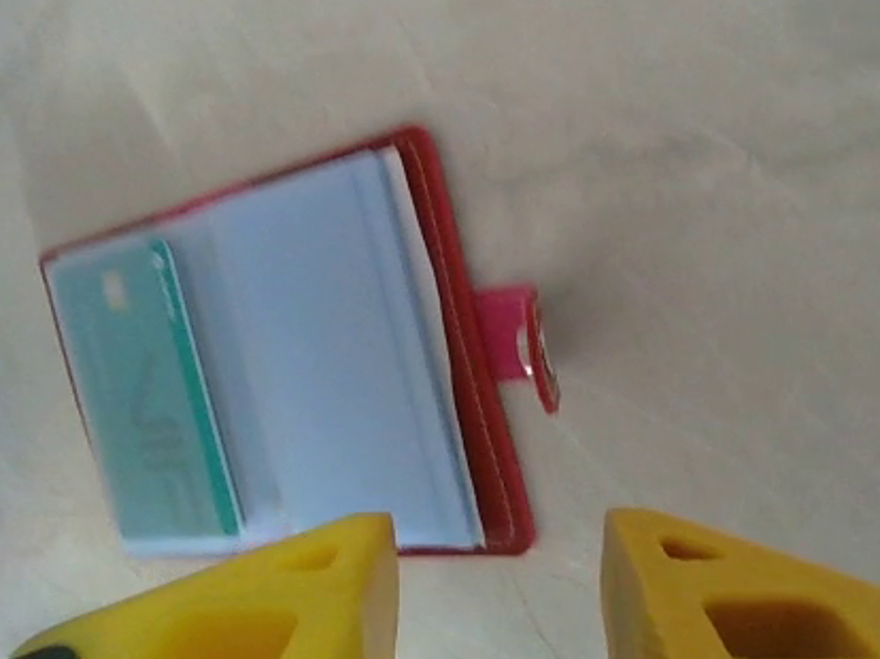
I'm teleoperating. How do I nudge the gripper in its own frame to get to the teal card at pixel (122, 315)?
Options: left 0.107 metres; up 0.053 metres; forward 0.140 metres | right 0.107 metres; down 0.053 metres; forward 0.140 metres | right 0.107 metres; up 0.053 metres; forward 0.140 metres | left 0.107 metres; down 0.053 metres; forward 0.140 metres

left 0.107 metres; down 0.053 metres; forward 0.140 metres

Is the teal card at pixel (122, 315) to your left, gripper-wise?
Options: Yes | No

Yes

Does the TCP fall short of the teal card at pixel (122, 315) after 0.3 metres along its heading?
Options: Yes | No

No

